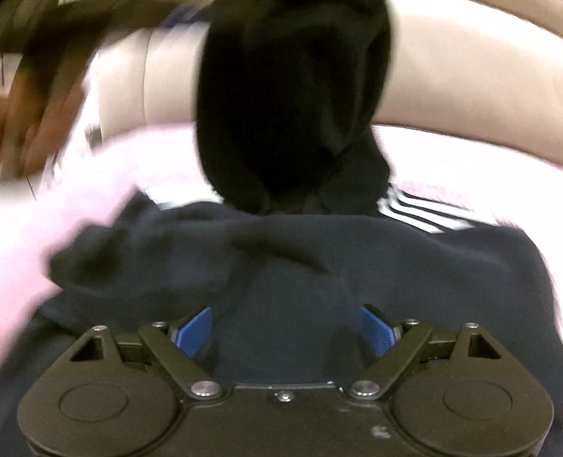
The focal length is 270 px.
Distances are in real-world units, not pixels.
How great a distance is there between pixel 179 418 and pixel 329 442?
31mm

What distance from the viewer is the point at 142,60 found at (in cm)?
60.4

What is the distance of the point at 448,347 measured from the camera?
7.4cm

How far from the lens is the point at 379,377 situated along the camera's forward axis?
0.187 feet

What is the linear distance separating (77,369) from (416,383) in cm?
8.8

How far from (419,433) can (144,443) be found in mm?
54

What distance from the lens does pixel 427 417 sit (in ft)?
0.135

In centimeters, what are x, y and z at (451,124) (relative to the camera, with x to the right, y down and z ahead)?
(36.4, -23.2, 47.6)

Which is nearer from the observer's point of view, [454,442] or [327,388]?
[454,442]

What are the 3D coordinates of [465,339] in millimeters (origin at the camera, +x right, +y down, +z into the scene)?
(60, 36, 69)

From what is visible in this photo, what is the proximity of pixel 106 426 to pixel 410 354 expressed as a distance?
0.079 meters

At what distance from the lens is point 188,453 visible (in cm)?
3.6

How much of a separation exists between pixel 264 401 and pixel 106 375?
4.2cm

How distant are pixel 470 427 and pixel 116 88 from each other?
967 millimetres

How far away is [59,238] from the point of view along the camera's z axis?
352mm

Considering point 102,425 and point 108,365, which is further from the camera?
point 108,365

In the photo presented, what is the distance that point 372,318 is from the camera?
0.103m

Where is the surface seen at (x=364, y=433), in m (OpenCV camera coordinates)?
(0.016, 0.040, 0.040)

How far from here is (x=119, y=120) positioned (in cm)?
72.5

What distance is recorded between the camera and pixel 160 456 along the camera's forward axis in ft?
0.110
